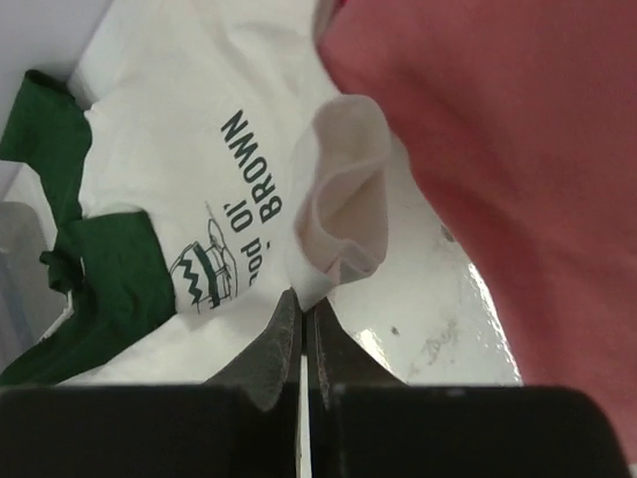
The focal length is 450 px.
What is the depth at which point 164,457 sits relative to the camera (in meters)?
0.031

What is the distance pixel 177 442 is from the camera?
32mm

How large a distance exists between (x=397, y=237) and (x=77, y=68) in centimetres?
44.8

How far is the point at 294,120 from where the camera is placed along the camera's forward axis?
0.332 metres

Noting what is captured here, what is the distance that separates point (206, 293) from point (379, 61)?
1.053ft

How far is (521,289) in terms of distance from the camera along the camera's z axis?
160 millimetres

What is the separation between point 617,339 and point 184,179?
372mm

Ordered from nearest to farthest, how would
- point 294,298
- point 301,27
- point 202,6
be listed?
point 294,298 → point 301,27 → point 202,6

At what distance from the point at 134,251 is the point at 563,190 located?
18.23 inches

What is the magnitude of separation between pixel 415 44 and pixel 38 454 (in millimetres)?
169

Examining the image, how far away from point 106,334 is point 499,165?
536 mm

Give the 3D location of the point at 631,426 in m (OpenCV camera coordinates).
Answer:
(0.107, 0.064, 0.153)

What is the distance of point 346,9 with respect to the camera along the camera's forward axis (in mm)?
182

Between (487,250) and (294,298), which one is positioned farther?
(487,250)

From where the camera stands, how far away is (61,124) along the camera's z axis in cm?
53.7

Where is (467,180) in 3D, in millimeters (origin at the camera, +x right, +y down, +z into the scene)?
(54, -21, 164)

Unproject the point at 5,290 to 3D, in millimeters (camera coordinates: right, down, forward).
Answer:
(-588, 97, 829)

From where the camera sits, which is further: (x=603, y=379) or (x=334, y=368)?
(x=603, y=379)

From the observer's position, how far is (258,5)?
13.08 inches

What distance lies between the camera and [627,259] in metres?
0.140

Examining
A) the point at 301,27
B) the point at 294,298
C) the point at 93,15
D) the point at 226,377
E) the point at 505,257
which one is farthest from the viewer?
the point at 93,15

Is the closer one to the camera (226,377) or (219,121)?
(226,377)

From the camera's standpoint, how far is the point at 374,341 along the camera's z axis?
32.5cm
